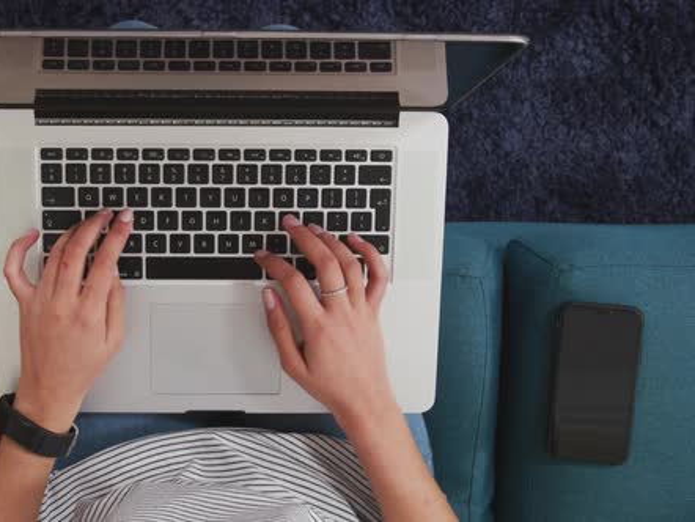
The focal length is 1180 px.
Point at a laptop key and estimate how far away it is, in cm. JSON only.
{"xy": [203, 268], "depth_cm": 88.9}
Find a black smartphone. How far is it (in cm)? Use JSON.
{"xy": [595, 382], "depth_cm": 94.9}
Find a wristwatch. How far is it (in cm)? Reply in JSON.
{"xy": [32, 431], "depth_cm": 86.1}
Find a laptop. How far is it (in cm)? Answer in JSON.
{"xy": [219, 186], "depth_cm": 88.2}
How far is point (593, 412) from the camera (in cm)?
95.0
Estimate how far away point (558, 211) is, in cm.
122.8
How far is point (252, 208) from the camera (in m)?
0.884
